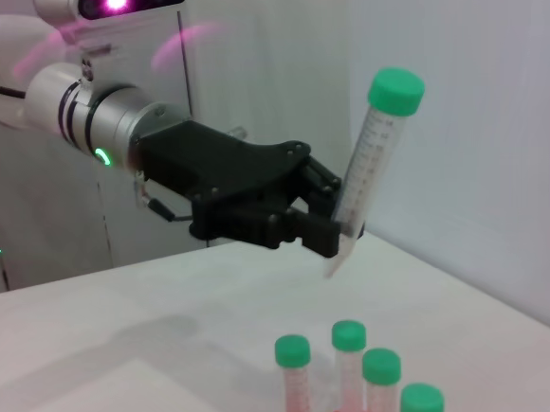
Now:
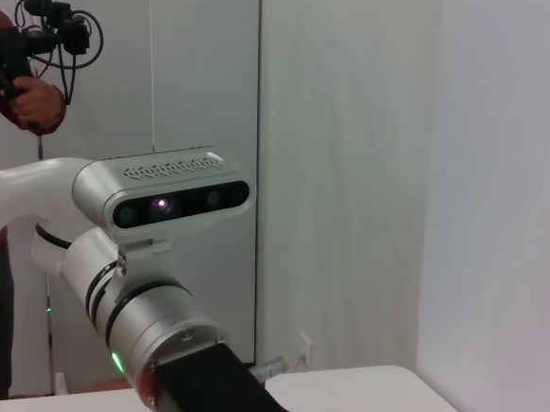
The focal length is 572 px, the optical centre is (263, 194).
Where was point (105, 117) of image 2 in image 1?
hidden
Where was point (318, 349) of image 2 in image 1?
hidden
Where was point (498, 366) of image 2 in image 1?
[421, 195]
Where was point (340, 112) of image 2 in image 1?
[261, 5]
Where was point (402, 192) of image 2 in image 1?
[328, 73]
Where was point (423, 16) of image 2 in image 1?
out of view
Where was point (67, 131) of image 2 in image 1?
out of view
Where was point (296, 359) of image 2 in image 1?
hidden
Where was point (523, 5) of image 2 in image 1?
out of view
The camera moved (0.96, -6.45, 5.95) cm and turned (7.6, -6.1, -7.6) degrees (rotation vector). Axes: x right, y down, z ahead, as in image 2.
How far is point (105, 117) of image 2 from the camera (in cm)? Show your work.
Same point in image 1: hidden, so can't triangulate
Estimated depth ≈ 212.7 cm
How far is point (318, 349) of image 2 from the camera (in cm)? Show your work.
Same point in image 1: hidden, so can't triangulate
Estimated depth ≈ 170.6 cm
